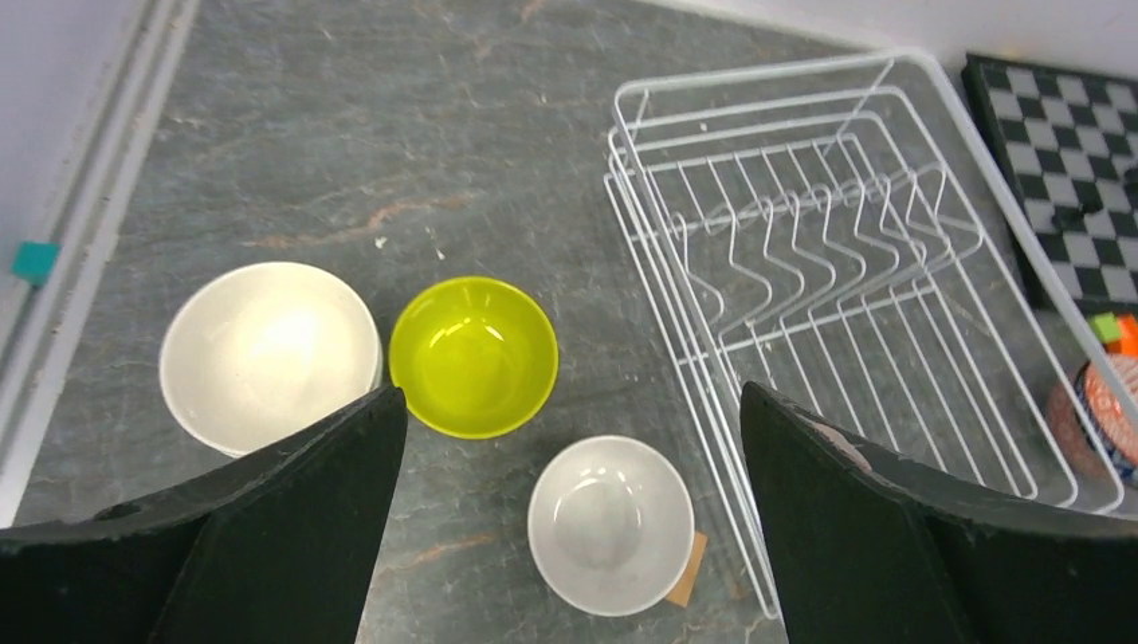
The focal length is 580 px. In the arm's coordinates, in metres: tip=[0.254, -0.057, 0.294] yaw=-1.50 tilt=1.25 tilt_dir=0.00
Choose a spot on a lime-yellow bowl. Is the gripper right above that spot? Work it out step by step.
Lime-yellow bowl: at (471, 361)
Where the gripper would land: (497, 489)
Gap right in the picture ~ -0.023 m
Gap up in the picture ~ 0.091 m
Picture right, in the arm's axes = (cos(yaw), sin(yaw)) = (cos(-1.50), sin(-1.50)) = (0.071, -0.997)
Picture up, in the arm's axes = (-sin(yaw), cos(yaw)) = (0.997, 0.071)
Move = gap right * picture right + gap up * picture up = -0.023 * (0.071, -0.997) + 0.091 * (0.997, 0.071) = (0.089, 0.029) m
Goal = tip + move = (0.254, -0.057) + (0.089, 0.029) = (0.343, -0.028) m
Distance to move = sqrt(0.089**2 + 0.029**2) = 0.094 m
Lined up (within 0.02 m)? 0.094 >= 0.02, so no
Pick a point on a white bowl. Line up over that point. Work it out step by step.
White bowl: at (609, 502)
Where the gripper would land: (497, 489)
Gap right in the picture ~ 0.082 m
Gap up in the picture ~ -0.009 m
Picture right, in the arm's axes = (cos(yaw), sin(yaw)) = (cos(-1.50), sin(-1.50)) = (0.071, -0.997)
Picture up, in the arm's axes = (-sin(yaw), cos(yaw)) = (0.997, 0.071)
Move = gap right * picture right + gap up * picture up = 0.082 * (0.071, -0.997) + (-0.009) * (0.997, 0.071) = (-0.003, -0.082) m
Goal = tip + move = (0.254, -0.057) + (-0.003, -0.082) = (0.251, -0.139) m
Distance to move = sqrt((-0.003)**2 + (-0.082)**2) = 0.082 m
Lined up already (within 0.02 m)? 0.082 >= 0.02, so no
